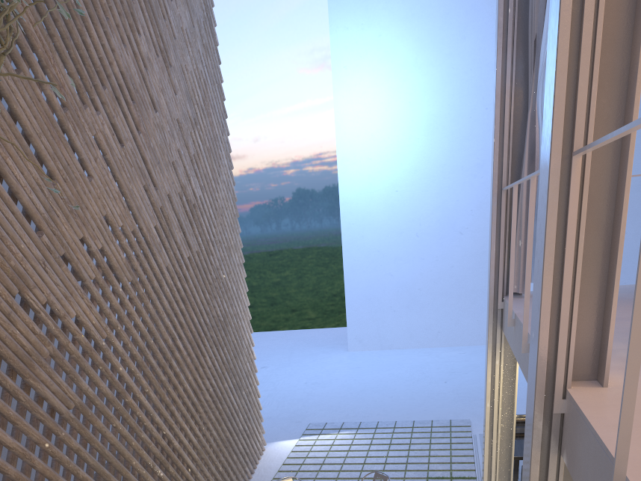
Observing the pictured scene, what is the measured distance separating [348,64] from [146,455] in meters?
7.73

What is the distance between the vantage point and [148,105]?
11.3 feet

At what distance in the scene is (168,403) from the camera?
302cm

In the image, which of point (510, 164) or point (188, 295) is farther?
point (188, 295)

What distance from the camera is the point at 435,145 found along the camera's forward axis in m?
9.45

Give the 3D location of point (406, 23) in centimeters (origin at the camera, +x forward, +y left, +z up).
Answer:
(950, -108, 249)

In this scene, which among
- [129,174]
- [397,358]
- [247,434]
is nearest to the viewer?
[129,174]

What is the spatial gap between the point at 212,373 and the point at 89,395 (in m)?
1.78

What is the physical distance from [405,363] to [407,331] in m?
1.11

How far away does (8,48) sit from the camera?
7.25 feet

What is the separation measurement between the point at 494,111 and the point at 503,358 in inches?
44.9

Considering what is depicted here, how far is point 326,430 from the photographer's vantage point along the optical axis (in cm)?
573

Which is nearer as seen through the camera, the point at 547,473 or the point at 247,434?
the point at 547,473

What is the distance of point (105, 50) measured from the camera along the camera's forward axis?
304cm

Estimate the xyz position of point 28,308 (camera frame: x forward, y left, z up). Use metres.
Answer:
(2.04, 0.93, -0.20)

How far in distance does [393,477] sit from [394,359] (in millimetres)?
4497

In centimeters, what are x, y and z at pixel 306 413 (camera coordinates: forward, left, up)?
(642, 14, -171)

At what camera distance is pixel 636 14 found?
1459 mm

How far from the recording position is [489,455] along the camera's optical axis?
10.8 ft

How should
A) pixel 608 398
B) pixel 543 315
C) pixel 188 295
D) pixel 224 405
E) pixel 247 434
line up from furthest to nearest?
pixel 247 434, pixel 224 405, pixel 188 295, pixel 543 315, pixel 608 398

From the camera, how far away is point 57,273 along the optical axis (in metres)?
2.18

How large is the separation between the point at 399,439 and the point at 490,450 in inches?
82.0
